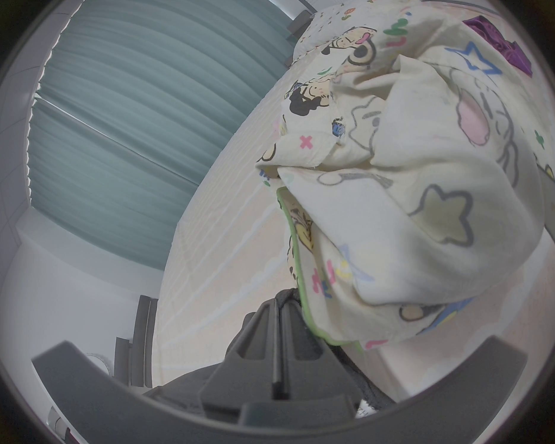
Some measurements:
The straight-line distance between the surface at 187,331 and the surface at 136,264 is 2.486m.
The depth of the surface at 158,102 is 0.843m.
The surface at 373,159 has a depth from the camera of 0.073m.
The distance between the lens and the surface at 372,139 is 0.068m.
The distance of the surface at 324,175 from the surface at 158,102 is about 1.568m.
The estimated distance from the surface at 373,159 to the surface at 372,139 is 0.011m.
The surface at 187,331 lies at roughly 0.272m from the camera.
